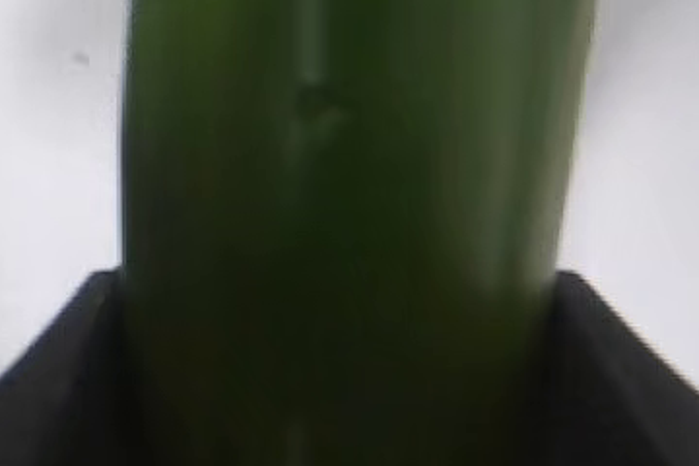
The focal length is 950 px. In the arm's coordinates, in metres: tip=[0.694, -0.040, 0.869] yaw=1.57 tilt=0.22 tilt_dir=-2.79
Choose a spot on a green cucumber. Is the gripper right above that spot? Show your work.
Green cucumber: at (358, 90)
Going straight down, the gripper lands at: (333, 331)
Gap right in the picture ~ 0.004 m
Gap up in the picture ~ 0.036 m
Picture right, in the arm's axes = (cos(yaw), sin(yaw)) = (cos(1.57), sin(1.57)) = (0.001, 1.000)
Picture up, in the arm's axes = (-sin(yaw), cos(yaw)) = (-1.000, 0.001)
Move = gap right * picture right + gap up * picture up = 0.004 * (0.001, 1.000) + 0.036 * (-1.000, 0.001) = (-0.036, 0.004) m
Goal = tip + move = (0.694, -0.040) + (-0.036, 0.004) = (0.658, -0.036) m
Distance to move = sqrt((-0.036)**2 + 0.004**2) = 0.036 m
Lined up (within 0.02 m)? 0.036 >= 0.02, so no
